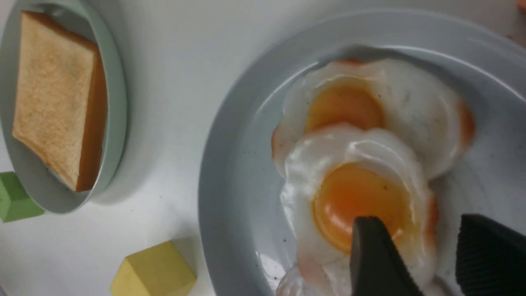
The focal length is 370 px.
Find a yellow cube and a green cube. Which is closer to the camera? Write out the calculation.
Yellow cube: pixel (154, 274), depth ≈ 23.6 cm
Green cube: pixel (19, 208), depth ≈ 34.5 cm
Compare the depths: 23.6 < 34.5
Closer: yellow cube
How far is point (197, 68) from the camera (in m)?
0.23
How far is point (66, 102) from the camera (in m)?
0.29
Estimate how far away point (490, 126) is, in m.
0.14
